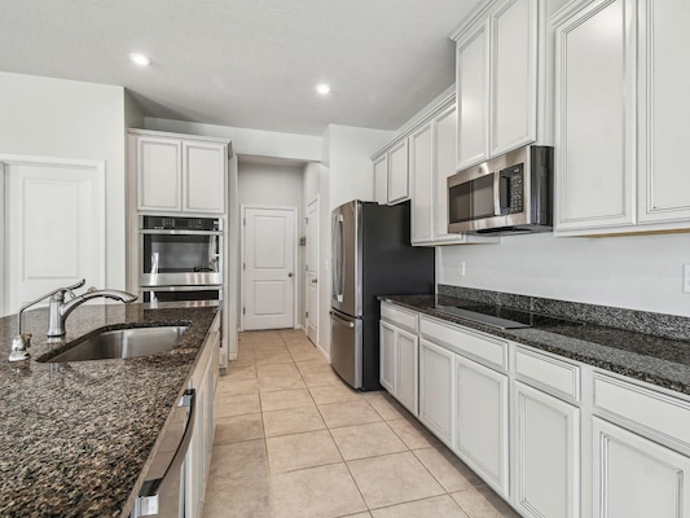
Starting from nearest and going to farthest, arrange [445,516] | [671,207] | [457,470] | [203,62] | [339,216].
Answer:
[671,207]
[445,516]
[457,470]
[203,62]
[339,216]

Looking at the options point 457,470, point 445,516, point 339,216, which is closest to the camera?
point 445,516

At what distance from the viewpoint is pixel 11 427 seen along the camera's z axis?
2.57 feet

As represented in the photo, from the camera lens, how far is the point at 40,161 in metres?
3.38

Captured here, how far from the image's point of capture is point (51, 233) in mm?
3489

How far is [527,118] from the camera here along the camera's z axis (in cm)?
189

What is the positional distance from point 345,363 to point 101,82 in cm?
329

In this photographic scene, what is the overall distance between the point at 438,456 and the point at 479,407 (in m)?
0.61

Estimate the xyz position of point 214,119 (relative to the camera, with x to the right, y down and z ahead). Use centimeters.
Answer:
(-143, -153, 431)

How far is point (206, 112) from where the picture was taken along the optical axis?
4072mm

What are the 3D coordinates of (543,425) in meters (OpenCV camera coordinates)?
(0.81, 0.68, 1.55)

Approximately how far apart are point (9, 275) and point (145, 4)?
2.56 meters

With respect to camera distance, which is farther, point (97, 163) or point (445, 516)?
point (97, 163)

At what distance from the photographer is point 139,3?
236cm

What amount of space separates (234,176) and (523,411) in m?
3.98

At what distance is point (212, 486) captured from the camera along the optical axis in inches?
83.2

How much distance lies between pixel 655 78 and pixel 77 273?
13.7ft

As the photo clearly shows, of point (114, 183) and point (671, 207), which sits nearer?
point (671, 207)

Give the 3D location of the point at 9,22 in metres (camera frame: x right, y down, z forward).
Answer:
(-2.18, -1.54, 2.61)

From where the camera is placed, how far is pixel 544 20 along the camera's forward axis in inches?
73.2

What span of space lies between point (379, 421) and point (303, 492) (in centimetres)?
95

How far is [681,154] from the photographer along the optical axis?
1274 mm
